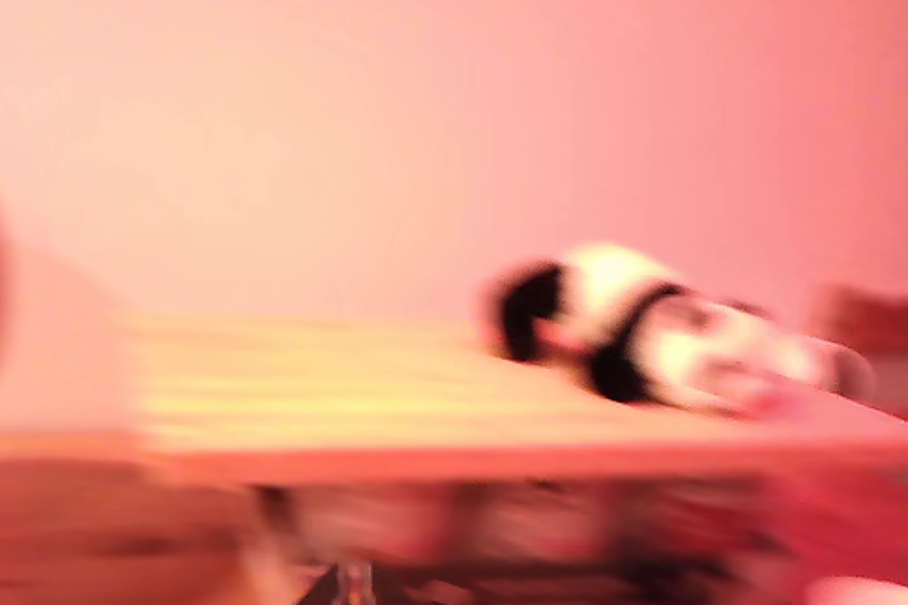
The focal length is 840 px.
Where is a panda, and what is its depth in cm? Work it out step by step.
Pixel: (659, 343)
Edges: (658, 402), (701, 294)
Size in the image = sqrt((701 - 658)**2 + (402 - 294)**2) = 116 px
Real size ~ 7.0 cm
Distance = focal length * real size / size in the image = 840 * 7.0 / 116 = 50.7 cm
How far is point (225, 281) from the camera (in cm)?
75.8
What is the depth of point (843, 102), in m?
0.85
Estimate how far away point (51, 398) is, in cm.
74.2
